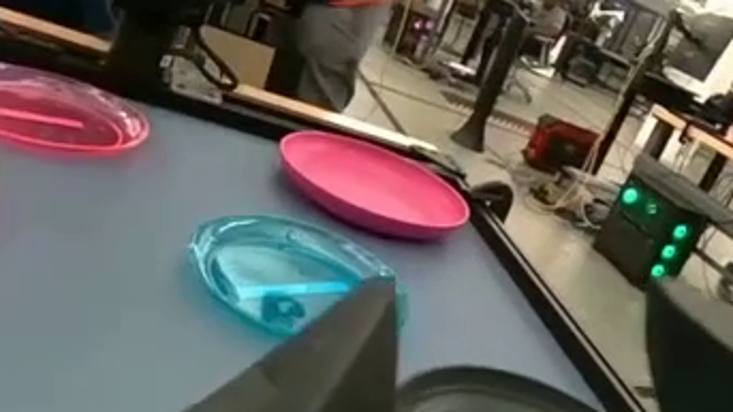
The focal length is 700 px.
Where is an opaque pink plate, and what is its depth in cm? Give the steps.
Pixel: (375, 188)
Opposite edges: (281, 152), (462, 224)
Size in pixels = √((462 − 281)² + (224 − 152)²) = 195 px
Physical size ≈ 18.9 cm
Depth = focal length × physical size / size in pixels = 700 × 18.9 / 195 = 67.8 cm
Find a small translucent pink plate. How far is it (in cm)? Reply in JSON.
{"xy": [20, 103], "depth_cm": 56.5}
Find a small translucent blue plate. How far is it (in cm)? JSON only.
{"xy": [281, 267], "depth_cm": 50.1}
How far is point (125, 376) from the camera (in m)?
0.34
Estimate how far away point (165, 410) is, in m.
0.33
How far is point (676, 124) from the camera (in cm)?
384.4
